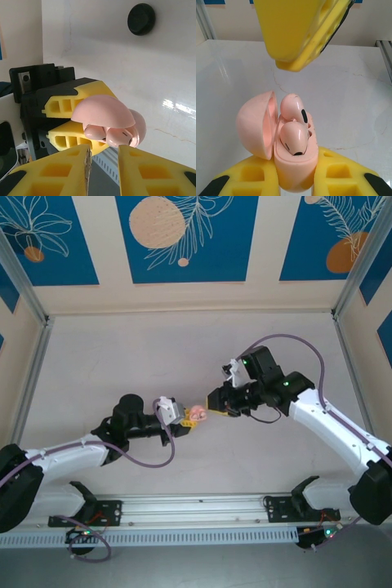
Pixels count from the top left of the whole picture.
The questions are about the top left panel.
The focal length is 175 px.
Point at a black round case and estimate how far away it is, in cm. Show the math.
Position in the image: (141, 19)
Edges: (141, 3), (141, 35)
Apparent span = 35 - 3 = 32 px
Actual span ≈ 4.8 cm
Depth = focal length · actual span / apparent span = 175 · 4.8 / 32 = 26.2 cm
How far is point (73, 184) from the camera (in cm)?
5.5
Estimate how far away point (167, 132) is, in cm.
29.0
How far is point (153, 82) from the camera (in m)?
0.29
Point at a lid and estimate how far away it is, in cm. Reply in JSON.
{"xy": [100, 109], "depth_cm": 10.7}
